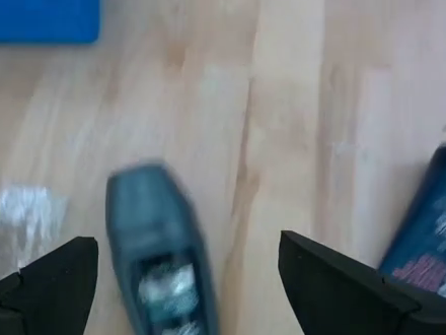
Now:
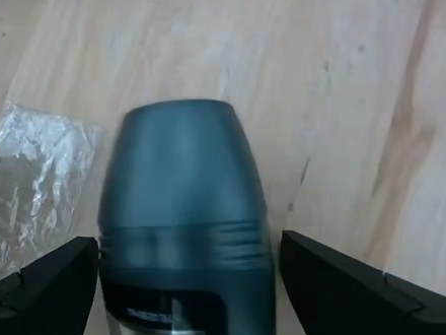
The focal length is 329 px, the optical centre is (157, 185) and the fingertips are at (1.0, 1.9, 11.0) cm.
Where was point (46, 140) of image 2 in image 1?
[33, 205]
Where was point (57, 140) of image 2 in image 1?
[41, 205]
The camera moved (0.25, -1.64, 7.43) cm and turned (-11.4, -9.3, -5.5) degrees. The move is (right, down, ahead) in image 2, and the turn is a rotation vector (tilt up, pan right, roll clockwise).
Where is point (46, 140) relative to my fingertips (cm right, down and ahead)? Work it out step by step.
Match in image 1: (33, 205)
Lens distortion: small
With the camera's turn undone = (33, 205) rotated by (11.4, 9.3, 5.5) degrees = (92, 131)
Shift in x = 92 - 46 = 46 px
Pixels from centre = 92 - 157 = -65 px
Depth = (focal length * move right - pixels from centre * move ahead) / shift = (329 * 0.25 - (-65) * 7.43) / 46 = (82.25 - (-482.95)) / 46 = 565.2 / 46 = 12.3 cm
Right of the camera = (x - centre x) * depth / focal length = (46 - 157) * 12.3 / 329 = -4.1 cm
Down from the camera = (y - centre y) * depth / focal length = (140 - 185) * 12.3 / 329 = -1.7 cm
Offset = (right, down, depth) - fingertips = (-4.1, -1.7, 12.3) - (1.0, 1.9, 11.0) = (-5.1, -3.6, 1.3) cm
Between the fingers? no
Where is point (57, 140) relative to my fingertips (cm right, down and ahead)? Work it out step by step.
Match in image 1: (41, 205)
Lens distortion: small
With the camera's turn undone = (41, 205) rotated by (11.4, 9.3, 5.5) degrees = (99, 131)
Shift in x = 99 - 57 = 42 px
Pixels from centre = 99 - 157 = -58 px
Depth = (focal length * move right - pixels from centre * move ahead) / shift = (329 * 0.25 - (-58) * 7.43) / 42 = (82.25 - (-430.94)) / 42 = 513.19 / 42 = 12.2 cm
Right of the camera = (x - centre x) * depth / focal length = (57 - 157) * 12.2 / 329 = -3.7 cm
Down from the camera = (y - centre y) * depth / focal length = (140 - 185) * 12.2 / 329 = -1.7 cm
Offset = (right, down, depth) - fingertips = (-3.7, -1.7, 12.2) - (1.0, 1.9, 11.0) = (-4.7, -3.6, 1.2) cm
Between the fingers? no
